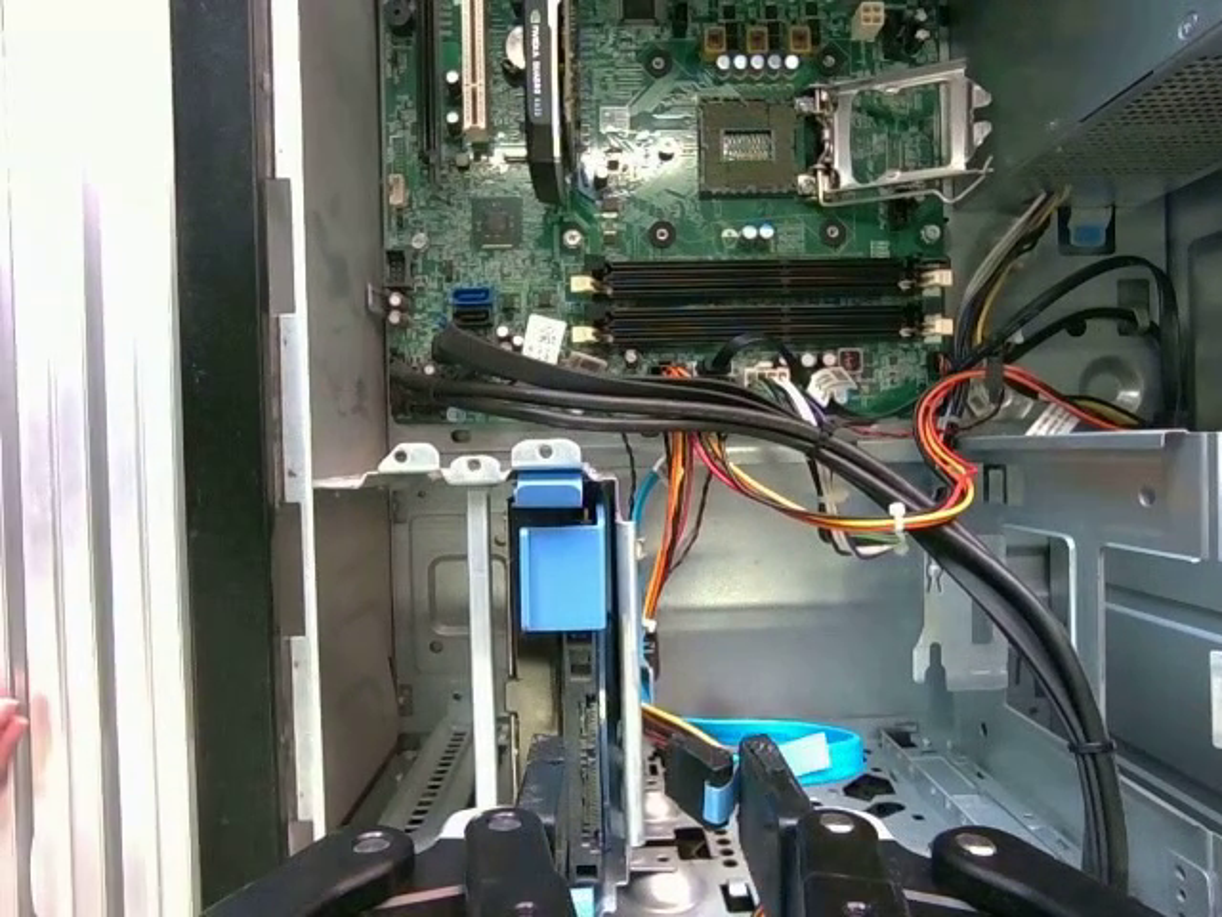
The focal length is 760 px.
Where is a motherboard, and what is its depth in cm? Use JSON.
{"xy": [617, 199], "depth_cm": 32.6}
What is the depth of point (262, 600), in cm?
17.1
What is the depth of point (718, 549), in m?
0.350
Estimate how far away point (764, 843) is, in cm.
12.5
